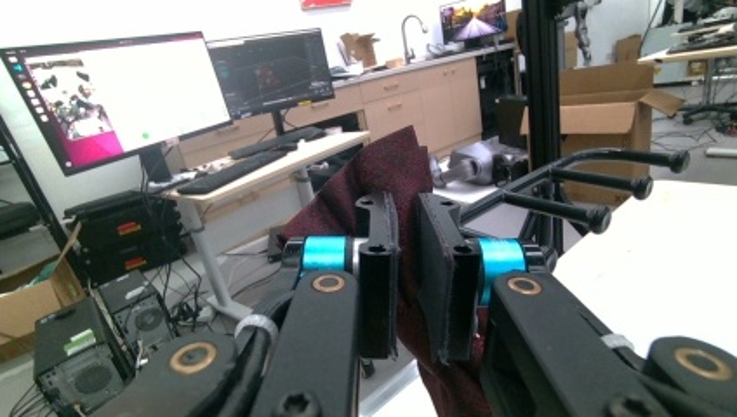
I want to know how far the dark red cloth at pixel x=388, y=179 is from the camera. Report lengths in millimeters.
126
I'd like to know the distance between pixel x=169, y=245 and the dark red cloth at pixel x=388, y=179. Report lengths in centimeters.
252.9
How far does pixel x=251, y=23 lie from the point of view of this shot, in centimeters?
262.8
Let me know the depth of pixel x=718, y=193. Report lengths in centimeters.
57.3
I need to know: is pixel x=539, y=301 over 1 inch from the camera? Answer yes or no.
Yes.
